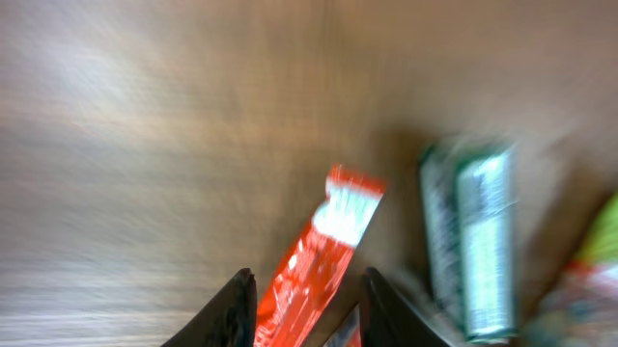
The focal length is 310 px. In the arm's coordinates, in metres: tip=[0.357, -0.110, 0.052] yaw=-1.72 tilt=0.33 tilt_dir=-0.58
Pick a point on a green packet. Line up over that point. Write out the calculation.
Green packet: at (466, 191)
Spot straight below the gripper: (289, 221)
Error right in the image ≈ 0.074 m
Error up in the image ≈ 0.021 m
Image right, in the arm's axes = (cos(yaw), sin(yaw)) = (cos(-1.72), sin(-1.72)) = (-0.149, -0.989)
Image up, in the arm's axes = (-sin(yaw), cos(yaw)) = (0.989, -0.149)
Move = error right × image right + error up × image up = 0.074 × (-0.149, -0.989) + 0.021 × (0.989, -0.149) = (0.010, -0.076) m
Target = tip + move = (0.357, -0.110) + (0.010, -0.076) = (0.367, -0.186) m
Distance to move = √(0.010² + (-0.076)²) = 0.077 m
Lined up to begin with (within 0.02 m)? 0.077 ≥ 0.02, so no
